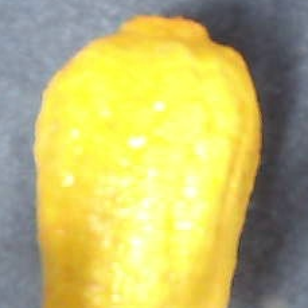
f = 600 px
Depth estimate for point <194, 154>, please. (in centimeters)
roughly 9.8 cm

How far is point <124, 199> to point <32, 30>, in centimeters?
roughly 5.4 cm

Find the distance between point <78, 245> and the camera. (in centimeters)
roughly 10.0 cm

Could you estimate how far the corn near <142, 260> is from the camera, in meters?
roughly 0.099 m

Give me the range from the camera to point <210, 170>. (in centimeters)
roughly 9.9 cm

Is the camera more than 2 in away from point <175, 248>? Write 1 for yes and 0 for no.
1

